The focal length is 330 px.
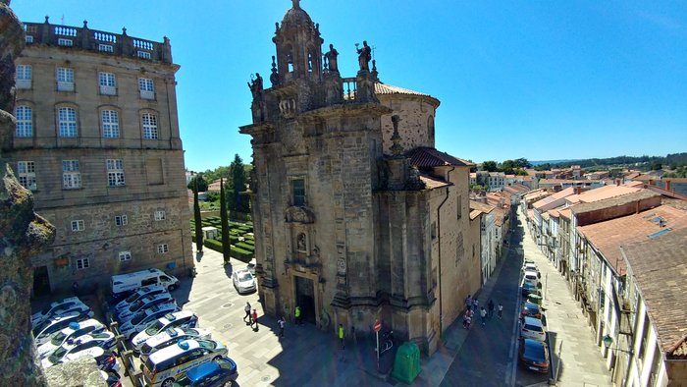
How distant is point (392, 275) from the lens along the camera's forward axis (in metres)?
16.7

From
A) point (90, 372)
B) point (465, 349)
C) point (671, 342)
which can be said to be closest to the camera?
point (90, 372)

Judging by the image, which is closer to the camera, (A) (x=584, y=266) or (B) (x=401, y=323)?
(B) (x=401, y=323)

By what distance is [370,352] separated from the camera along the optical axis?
53.3 ft

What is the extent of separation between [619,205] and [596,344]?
399 inches

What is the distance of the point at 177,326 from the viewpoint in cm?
1716

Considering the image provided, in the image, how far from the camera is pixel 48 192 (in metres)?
22.6

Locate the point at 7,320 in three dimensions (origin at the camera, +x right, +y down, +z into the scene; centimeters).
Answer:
(-418, 158, 405)

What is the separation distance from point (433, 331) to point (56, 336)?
61.5 ft

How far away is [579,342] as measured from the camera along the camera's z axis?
20781mm

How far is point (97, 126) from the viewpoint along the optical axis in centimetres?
2448

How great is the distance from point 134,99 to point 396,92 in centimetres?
2088

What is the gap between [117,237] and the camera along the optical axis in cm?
2525

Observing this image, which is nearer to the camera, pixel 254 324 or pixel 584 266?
pixel 254 324

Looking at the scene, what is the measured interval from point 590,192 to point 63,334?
2047 inches

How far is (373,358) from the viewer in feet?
52.1

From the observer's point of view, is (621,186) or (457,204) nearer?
(457,204)

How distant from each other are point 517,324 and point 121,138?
105 ft

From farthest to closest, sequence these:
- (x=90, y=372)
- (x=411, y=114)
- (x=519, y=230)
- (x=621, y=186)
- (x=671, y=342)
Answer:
(x=519, y=230) → (x=621, y=186) → (x=411, y=114) → (x=671, y=342) → (x=90, y=372)

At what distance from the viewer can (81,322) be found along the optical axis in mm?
17141

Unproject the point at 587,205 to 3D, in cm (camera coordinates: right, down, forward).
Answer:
(2085, 105, 2789)

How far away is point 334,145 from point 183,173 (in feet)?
58.1

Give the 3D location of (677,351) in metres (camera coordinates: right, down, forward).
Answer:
(8.08, 3.81, 7.89)
